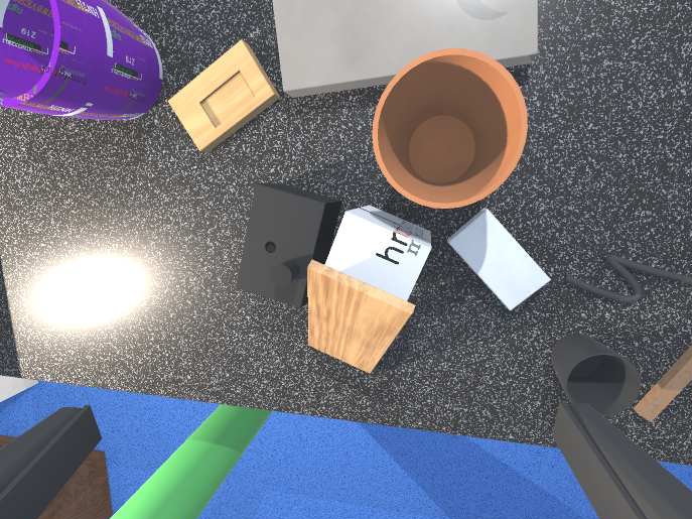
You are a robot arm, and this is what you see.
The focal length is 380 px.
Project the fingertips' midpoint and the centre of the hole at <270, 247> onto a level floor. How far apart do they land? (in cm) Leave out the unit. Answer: 9.5
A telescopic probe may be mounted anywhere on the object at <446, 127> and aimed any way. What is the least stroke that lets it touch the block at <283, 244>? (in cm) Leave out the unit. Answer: 5.5
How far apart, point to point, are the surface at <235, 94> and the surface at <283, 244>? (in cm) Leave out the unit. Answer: 13.5
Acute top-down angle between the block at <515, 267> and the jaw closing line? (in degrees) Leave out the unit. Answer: 47
